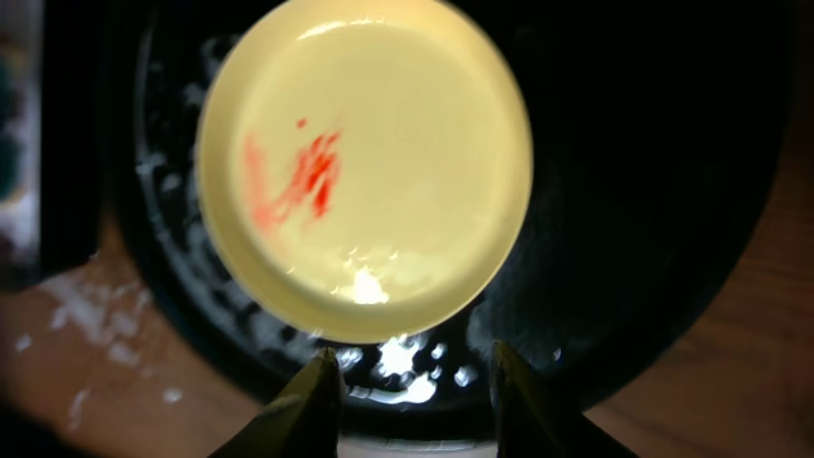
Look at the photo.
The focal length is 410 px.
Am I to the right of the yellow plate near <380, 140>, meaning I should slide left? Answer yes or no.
Yes
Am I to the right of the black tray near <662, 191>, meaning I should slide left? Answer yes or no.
No
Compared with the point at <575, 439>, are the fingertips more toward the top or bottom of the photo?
Top
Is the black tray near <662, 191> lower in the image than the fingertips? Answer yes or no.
No
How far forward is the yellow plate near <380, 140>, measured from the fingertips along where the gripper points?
Approx. 15.3 centimeters
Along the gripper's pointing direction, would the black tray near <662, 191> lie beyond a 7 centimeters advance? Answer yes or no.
Yes
